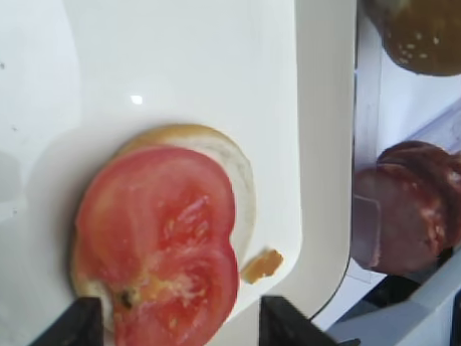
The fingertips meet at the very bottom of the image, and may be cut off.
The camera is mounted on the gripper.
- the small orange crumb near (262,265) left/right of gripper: right
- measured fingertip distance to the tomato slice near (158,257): 4.4 centimeters
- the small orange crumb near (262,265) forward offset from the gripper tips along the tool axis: 11.8 centimeters
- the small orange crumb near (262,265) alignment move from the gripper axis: right by 4.2 centimeters; down by 4.2 centimeters
